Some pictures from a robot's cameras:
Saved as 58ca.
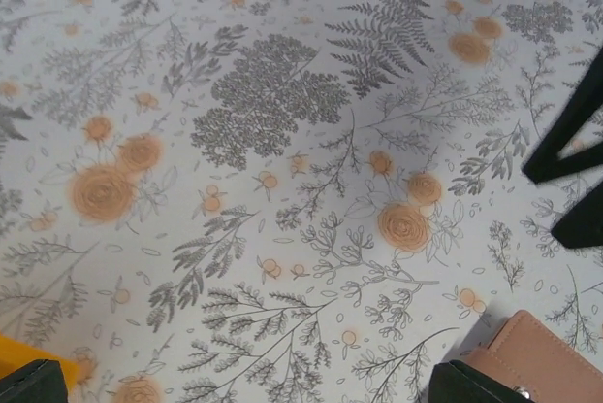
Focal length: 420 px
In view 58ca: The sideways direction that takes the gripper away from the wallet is left.
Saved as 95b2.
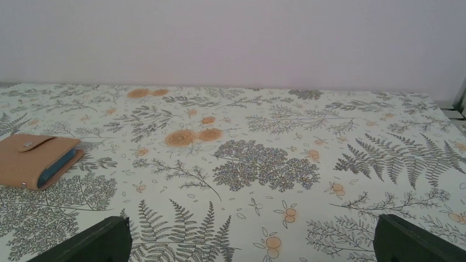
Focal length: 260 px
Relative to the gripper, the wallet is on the left.
